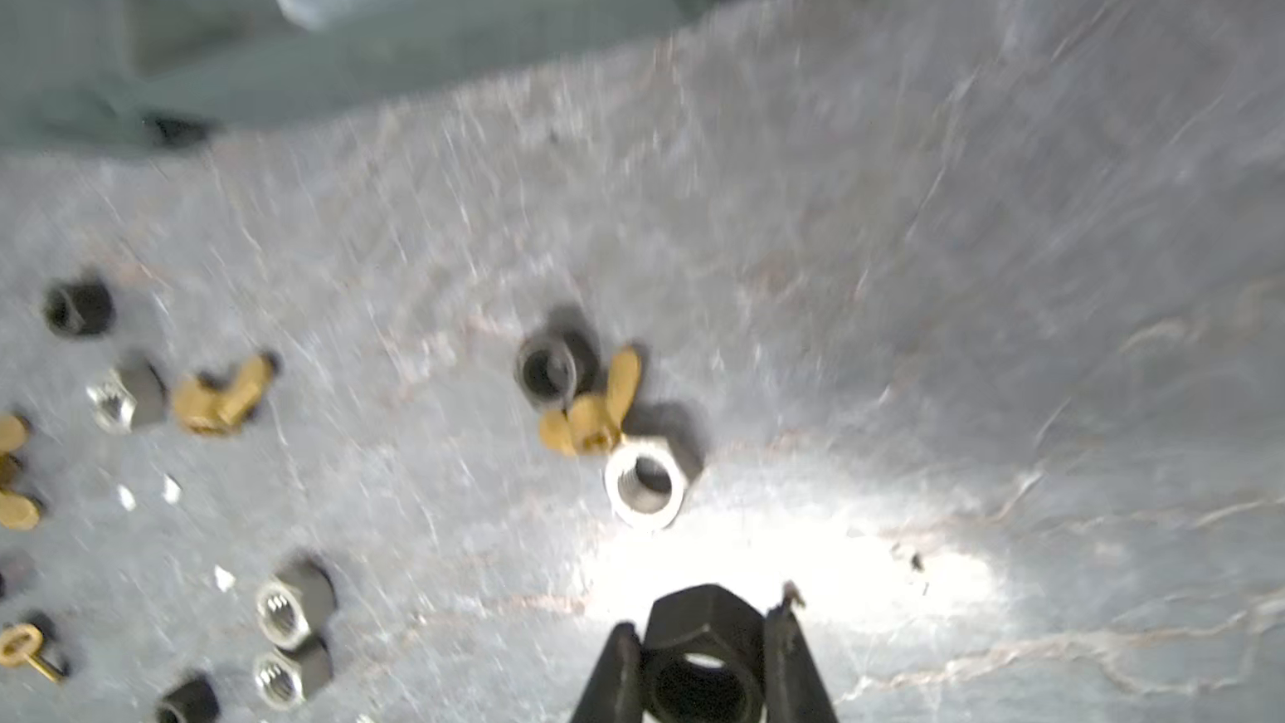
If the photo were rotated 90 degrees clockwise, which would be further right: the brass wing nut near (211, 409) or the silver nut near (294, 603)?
the brass wing nut
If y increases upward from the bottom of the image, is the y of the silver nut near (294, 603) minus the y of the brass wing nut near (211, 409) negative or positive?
negative
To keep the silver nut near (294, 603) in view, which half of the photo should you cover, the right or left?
right
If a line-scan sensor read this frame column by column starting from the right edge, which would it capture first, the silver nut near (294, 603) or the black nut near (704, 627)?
the black nut
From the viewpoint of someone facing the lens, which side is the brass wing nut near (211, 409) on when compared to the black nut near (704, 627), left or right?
right
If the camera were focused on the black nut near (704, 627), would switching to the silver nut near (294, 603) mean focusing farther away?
yes
